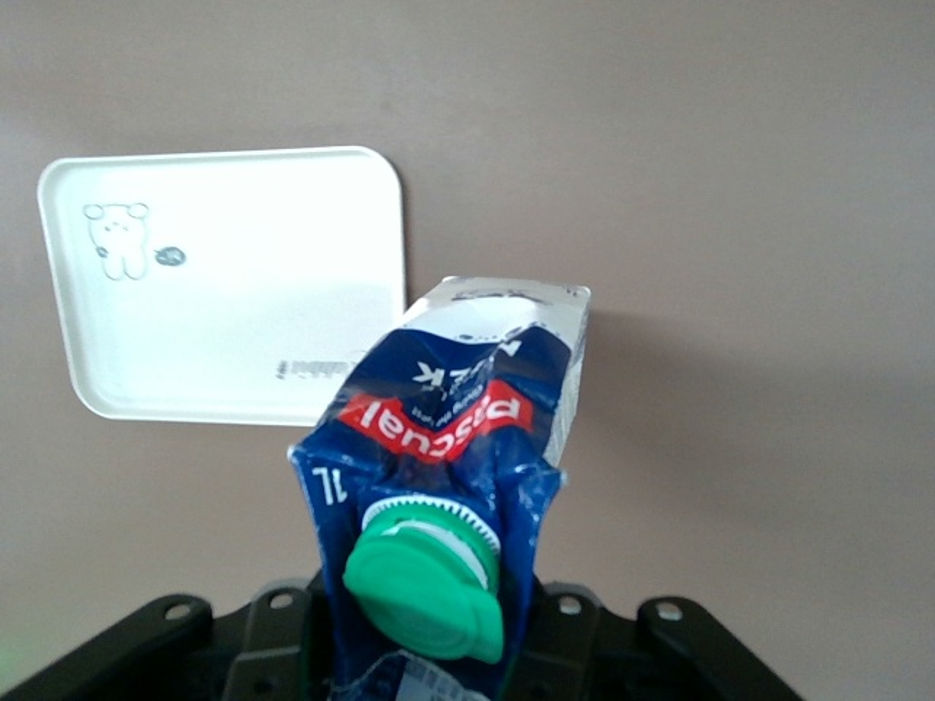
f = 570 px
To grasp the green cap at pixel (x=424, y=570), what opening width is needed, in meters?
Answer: ~0.031 m
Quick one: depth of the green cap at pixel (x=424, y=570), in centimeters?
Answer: ~10.7 cm
